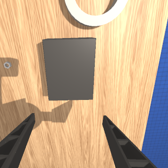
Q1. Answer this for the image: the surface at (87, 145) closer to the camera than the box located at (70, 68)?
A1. No

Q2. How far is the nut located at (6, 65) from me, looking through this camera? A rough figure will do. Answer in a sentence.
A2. The nut located at (6, 65) sits about 232 mm away.

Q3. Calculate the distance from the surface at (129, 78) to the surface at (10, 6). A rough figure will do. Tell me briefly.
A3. Just about 286 mm.

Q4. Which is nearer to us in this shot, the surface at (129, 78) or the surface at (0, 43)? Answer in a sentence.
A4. It looks like the surface at (0, 43) is nearer.

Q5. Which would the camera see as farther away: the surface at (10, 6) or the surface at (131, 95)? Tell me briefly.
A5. The surface at (131, 95), by depth.

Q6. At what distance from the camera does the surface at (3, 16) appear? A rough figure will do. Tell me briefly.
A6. Approximately 197 mm.

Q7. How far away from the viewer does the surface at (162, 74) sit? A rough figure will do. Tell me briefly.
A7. 1311 mm or so.

